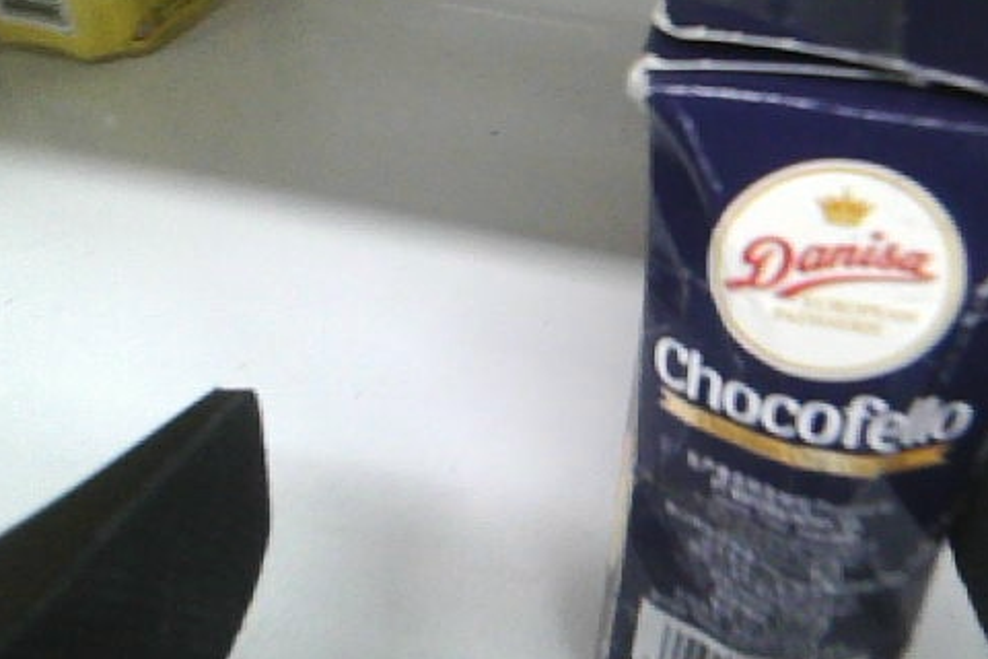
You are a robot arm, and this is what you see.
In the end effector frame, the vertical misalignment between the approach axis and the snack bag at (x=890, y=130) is 0.05m up.
